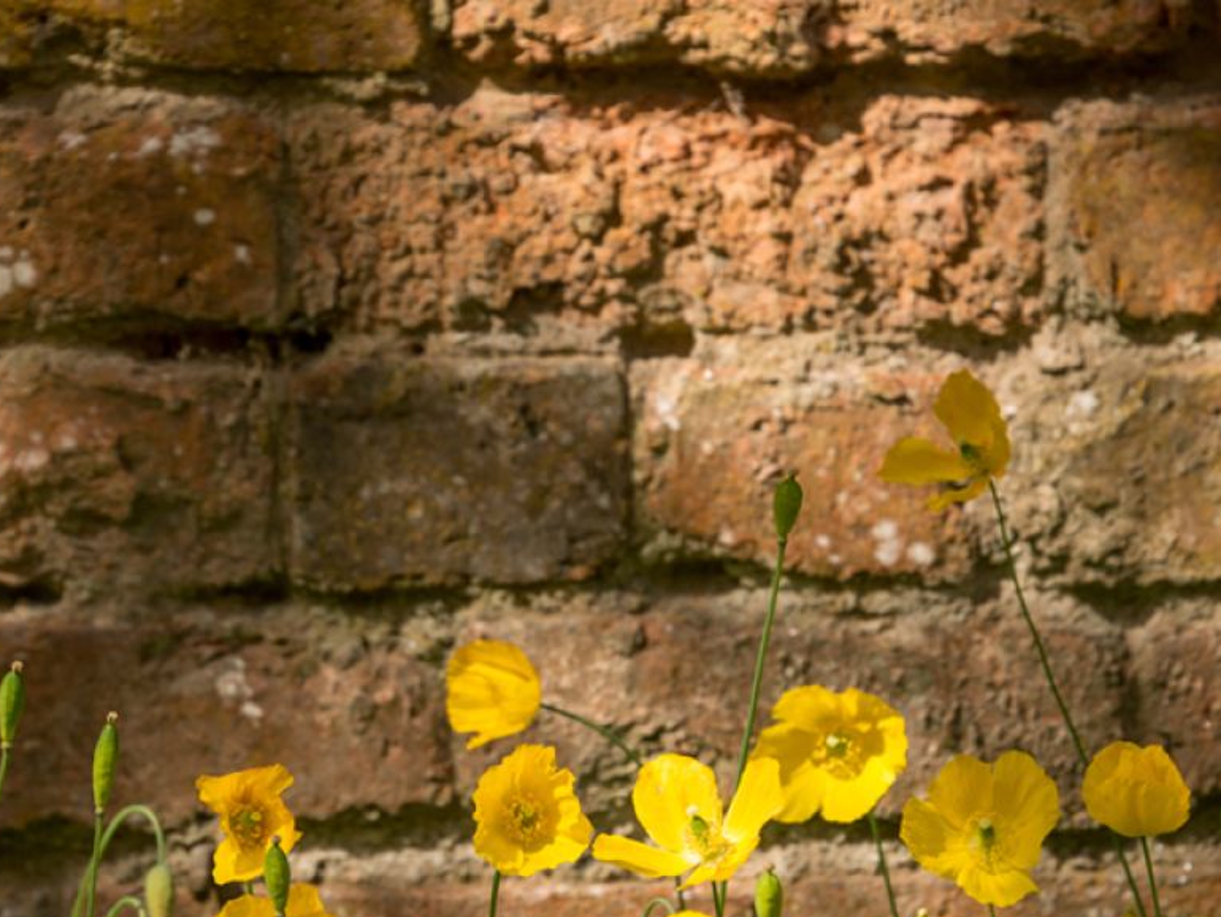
Looking through the camera, pixel (690, 352) is about 41.5 inches away.
Pixel (322, 495) lies at roughly 41.3 inches from the camera.
The camera is separated from the weathered brick at (663, 219) by 41.4 inches.
Between pixel (1037, 395) and the weathered brick at (663, 219), the distance is 5.5 inches.
Pixel (322, 495) and pixel (690, 352) sit about 5.2 inches from each other.
